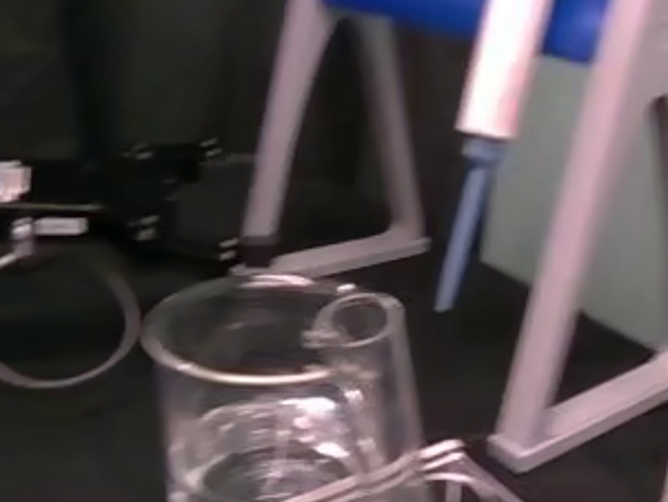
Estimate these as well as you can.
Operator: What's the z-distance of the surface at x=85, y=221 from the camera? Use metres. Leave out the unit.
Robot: 0.493
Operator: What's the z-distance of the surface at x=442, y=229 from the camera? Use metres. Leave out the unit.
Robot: 1.167
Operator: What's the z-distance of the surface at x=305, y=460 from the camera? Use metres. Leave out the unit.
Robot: 0.335
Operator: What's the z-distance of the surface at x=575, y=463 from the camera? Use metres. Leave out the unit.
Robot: 0.463
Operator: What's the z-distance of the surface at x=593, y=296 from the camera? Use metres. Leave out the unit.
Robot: 1.037
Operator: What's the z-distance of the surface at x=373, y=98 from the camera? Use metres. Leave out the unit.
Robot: 0.691
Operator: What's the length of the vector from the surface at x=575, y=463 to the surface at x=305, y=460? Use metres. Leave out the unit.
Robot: 0.196
